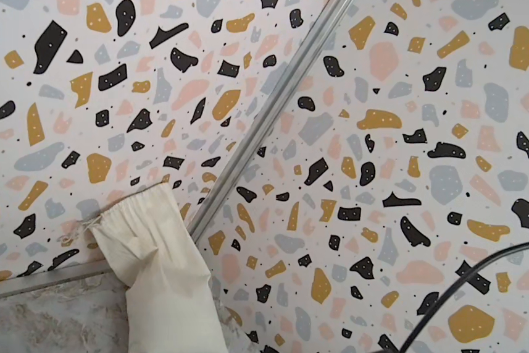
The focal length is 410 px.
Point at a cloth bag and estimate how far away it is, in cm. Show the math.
Position in the image: (176, 339)
Endpoints: (126, 291), (209, 270)
Apparent size = √((209 − 126)² + (291 − 270)²) = 86 px
Physical size ≈ 13.7 cm
Depth = focal length × physical size / apparent size = 410 × 13.7 / 86 = 65.3 cm
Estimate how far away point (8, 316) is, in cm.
56.4
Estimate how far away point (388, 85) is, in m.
0.736
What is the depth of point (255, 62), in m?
0.735
